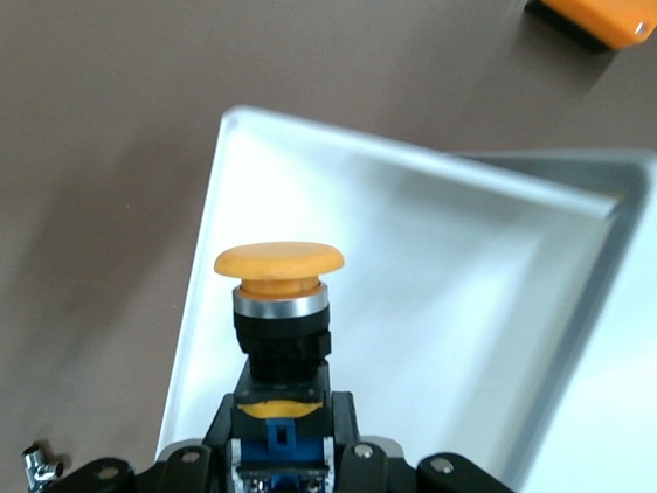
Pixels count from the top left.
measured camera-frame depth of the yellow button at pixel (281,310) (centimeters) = 12.7
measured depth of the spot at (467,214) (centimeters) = 22.0
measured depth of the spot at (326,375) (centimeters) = 13.6
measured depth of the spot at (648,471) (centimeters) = 19.2
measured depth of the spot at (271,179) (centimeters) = 21.6
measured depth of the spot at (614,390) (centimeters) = 18.5
